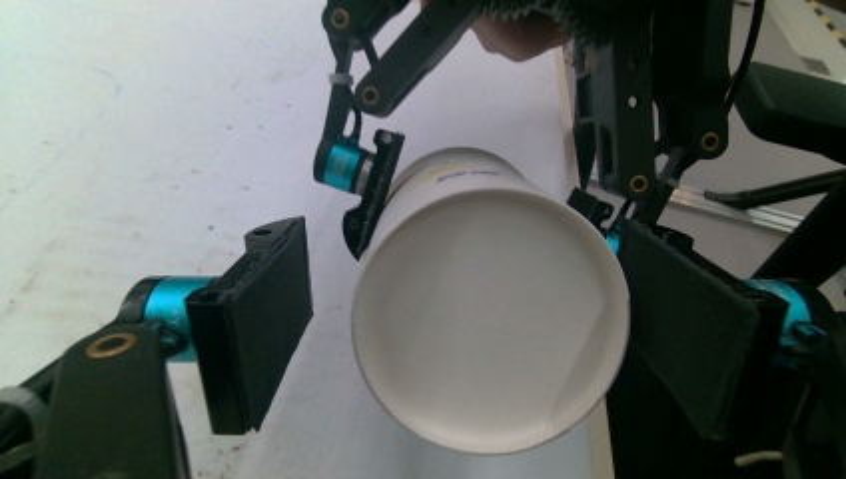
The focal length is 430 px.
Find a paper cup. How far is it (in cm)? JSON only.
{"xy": [491, 300], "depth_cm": 7.7}
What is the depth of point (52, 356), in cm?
18.1
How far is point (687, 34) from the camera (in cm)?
12.1
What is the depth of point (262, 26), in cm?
35.7
